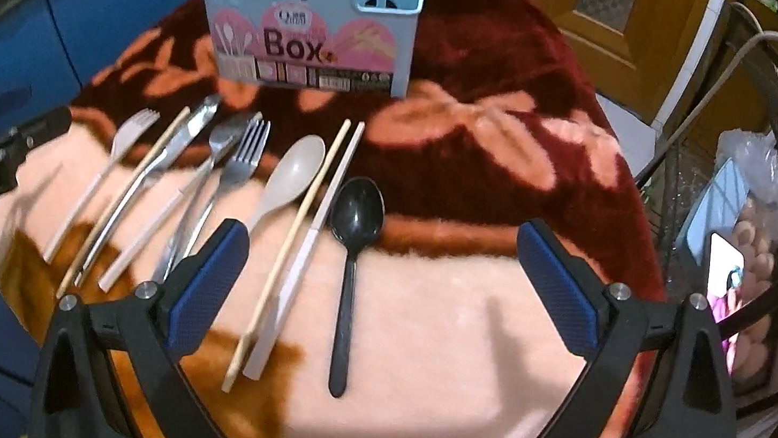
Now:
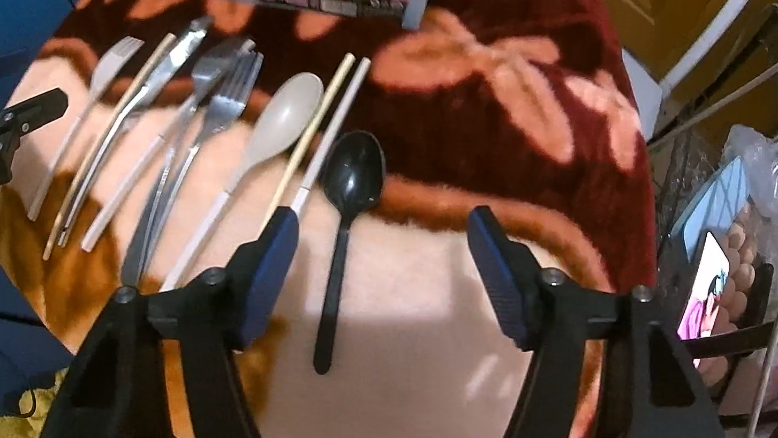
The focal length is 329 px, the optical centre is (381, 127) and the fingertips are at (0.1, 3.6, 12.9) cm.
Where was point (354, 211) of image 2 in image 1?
[359, 245]
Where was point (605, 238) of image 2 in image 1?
[599, 248]
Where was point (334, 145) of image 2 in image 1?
[338, 192]
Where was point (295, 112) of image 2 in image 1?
[302, 168]
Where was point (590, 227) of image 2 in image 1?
[583, 240]
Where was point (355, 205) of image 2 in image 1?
[360, 239]
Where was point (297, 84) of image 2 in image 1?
[303, 144]
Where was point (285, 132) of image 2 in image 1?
[294, 184]
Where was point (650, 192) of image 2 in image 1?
[640, 205]
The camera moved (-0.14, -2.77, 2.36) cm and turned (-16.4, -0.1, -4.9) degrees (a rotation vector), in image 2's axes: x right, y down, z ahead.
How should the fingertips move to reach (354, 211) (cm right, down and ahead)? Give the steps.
Same point in image 1: (359, 245)
Lens distortion: small
With the camera's turn undone = (359, 245) rotated by (16.4, 0.1, 4.9) degrees = (355, 144)
Disparity in y = 144 − 211 = -67 px
Pixels from centre = 144 − 127 = 17 px
Depth = (focal length × move down − pixels from centre × move ahead) / disparity = (329 × (-2.77) − 17 × 2.36) / (-67) = (-911.33 − 40.12) / (-67) = -951.45 / (-67) = 14.2 cm
Right of the camera = (x − centre x) × depth / focal length = (354 − 381) × 14.2 / 329 = -1.2 cm
Down from the camera = (y − centre y) × depth / focal length = (211 − 127) × 14.2 / 329 = 3.6 cm
Offset = (right, down, depth) − fingertips = (-1.2, 3.6, 14.2) − (0.1, 3.6, 12.9) = (-1.3, 0.0, 1.3) cm
Is that point where the fingertips would close? maybe
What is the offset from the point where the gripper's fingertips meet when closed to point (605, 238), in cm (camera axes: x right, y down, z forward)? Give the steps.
Same point in image 1: (599, 248)
Lens distortion: too large to triangulate
Estimated depth ≈ 15.4 cm
Right of the camera ≈ 13.3 cm
Down from the camera ≈ 6.6 cm
Offset = (right, down, depth) − fingertips = (13.3, 6.6, 15.4) − (0.1, 3.6, 12.9) = (13.2, 3.0, 2.5) cm
Is that point where the fingertips would close? no
